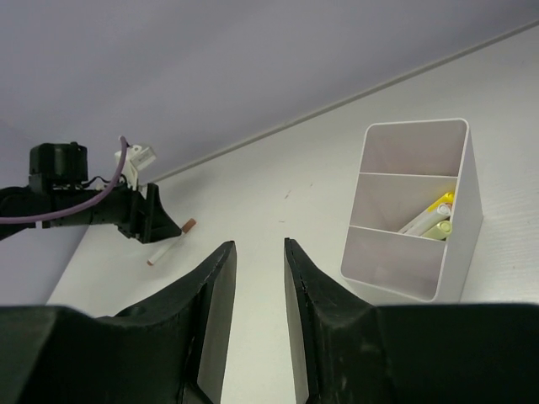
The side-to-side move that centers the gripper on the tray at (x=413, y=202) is 6 inches to the right.
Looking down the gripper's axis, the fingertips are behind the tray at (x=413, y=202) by 5 inches.
